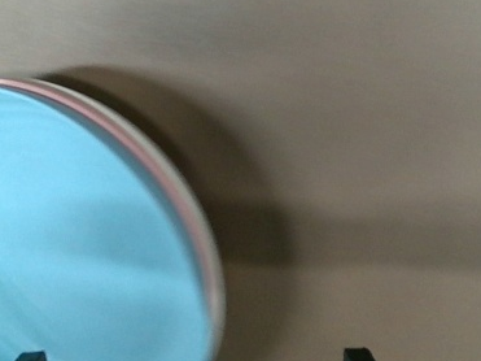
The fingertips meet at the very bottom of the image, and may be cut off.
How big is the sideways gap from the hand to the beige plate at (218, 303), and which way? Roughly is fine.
5 millimetres right
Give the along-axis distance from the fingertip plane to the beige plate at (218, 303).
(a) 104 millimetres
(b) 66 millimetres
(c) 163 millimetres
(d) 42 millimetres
b
